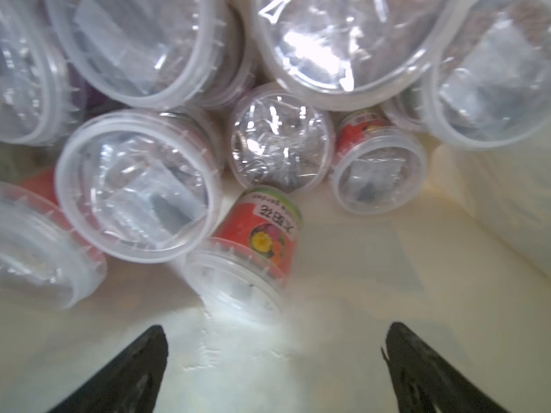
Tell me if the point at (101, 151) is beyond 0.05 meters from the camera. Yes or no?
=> yes
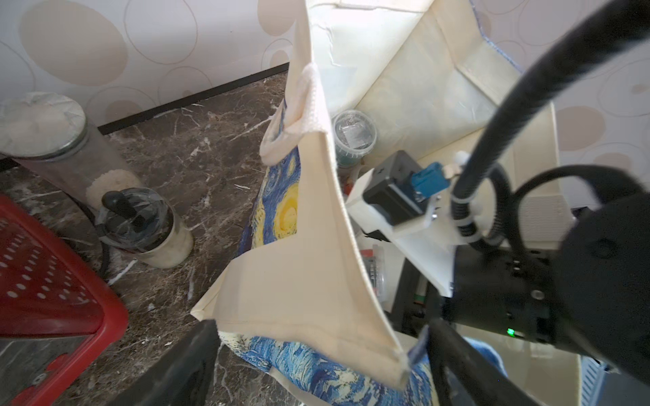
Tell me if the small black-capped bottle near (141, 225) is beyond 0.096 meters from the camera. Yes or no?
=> yes
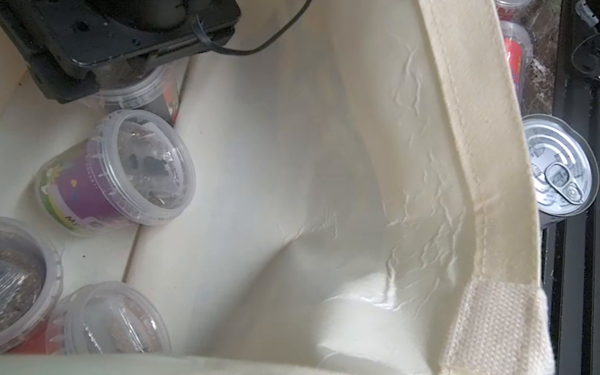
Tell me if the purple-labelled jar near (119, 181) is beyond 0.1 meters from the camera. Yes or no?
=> yes
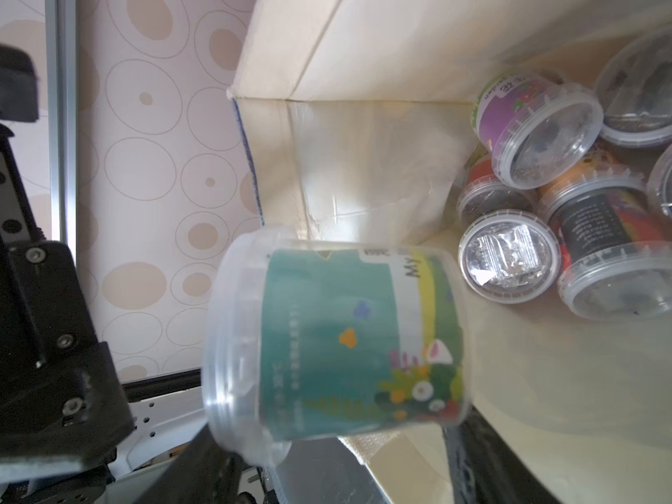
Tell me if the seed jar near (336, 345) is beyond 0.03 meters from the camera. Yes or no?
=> yes
